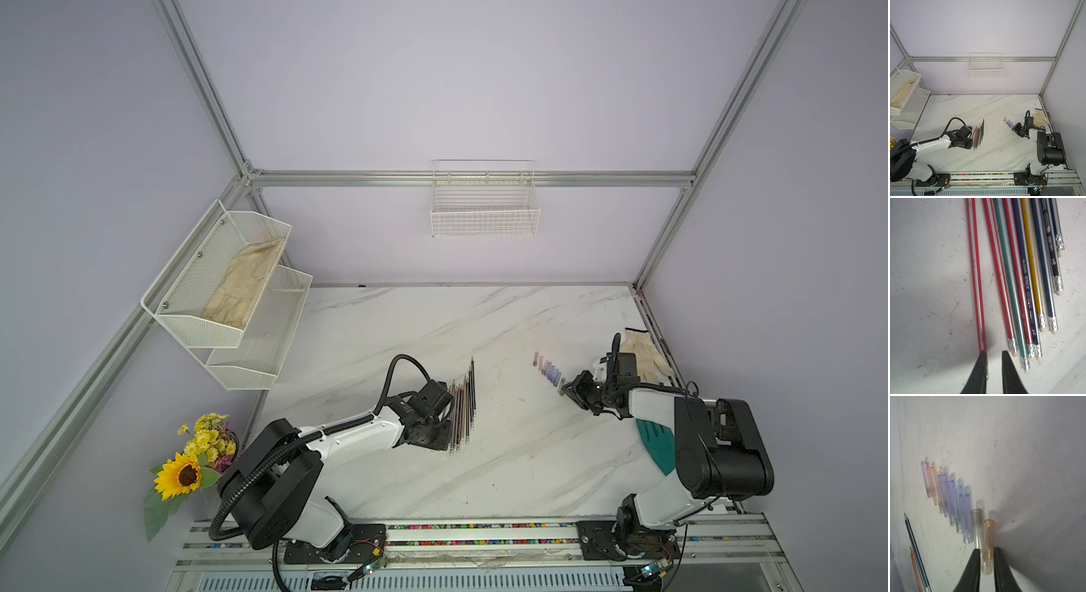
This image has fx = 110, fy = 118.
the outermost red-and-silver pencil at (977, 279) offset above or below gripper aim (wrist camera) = 2.2 inches up
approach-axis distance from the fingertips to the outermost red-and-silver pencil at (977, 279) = 1.2 inches
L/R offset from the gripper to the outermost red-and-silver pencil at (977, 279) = 0.7 inches to the left
